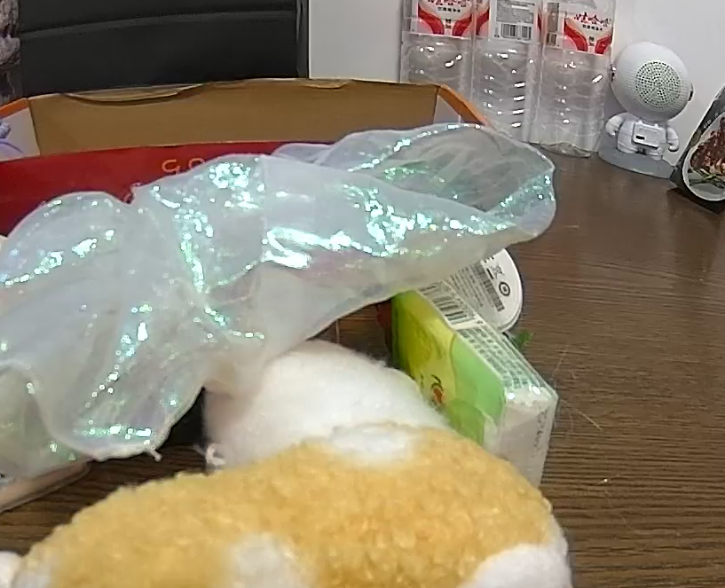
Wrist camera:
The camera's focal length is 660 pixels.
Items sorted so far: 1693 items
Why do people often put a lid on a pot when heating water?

A lid traps heat, so the water boils sooner.

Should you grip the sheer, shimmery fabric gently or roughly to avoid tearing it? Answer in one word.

Gently

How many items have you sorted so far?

1693 items

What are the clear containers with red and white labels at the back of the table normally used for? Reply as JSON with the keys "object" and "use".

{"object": "plastic bottle", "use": "holding drinks"}

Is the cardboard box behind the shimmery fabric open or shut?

The cardboard box is open.

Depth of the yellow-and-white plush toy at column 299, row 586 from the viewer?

3.1 inches

